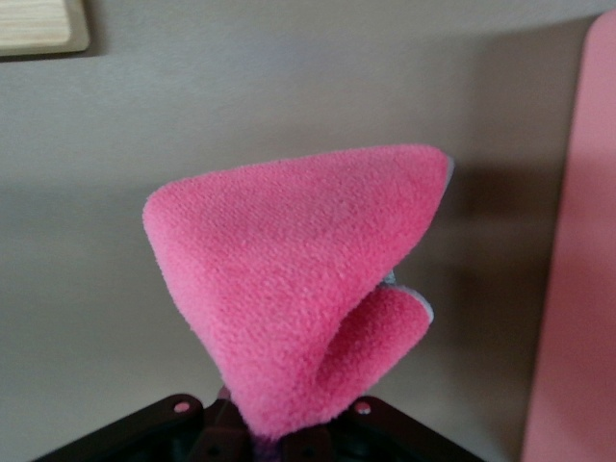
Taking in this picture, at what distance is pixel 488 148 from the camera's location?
0.198 metres

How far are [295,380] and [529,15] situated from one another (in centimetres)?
20.0

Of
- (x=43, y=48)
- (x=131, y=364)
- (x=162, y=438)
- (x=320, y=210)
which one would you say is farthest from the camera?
(x=131, y=364)

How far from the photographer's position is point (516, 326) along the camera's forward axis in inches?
8.94

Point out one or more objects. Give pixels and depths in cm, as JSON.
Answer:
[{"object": "cloth", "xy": [289, 279], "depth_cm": 11.5}]

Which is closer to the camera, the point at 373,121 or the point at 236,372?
the point at 236,372

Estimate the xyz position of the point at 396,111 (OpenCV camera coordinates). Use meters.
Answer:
(0.045, -0.063, 0.193)

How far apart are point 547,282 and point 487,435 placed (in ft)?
0.374

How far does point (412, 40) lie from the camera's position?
18.4 centimetres

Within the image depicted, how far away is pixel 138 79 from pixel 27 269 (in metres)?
0.133

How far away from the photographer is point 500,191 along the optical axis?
0.204m

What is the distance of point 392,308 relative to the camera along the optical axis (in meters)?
0.133

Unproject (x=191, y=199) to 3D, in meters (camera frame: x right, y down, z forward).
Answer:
(-0.044, -0.012, 0.138)

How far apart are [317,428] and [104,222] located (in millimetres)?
176

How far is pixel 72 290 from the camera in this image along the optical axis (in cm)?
22.3

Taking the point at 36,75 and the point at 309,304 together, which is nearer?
the point at 309,304

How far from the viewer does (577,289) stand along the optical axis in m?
0.192

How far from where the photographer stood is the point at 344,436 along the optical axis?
0.107 meters
